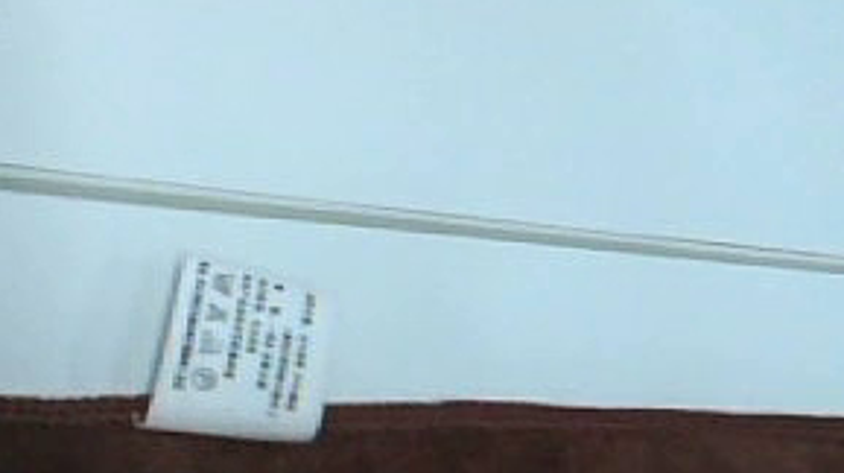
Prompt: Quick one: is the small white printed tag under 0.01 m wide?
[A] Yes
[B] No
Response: B

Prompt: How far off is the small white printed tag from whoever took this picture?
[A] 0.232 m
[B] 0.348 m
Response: A

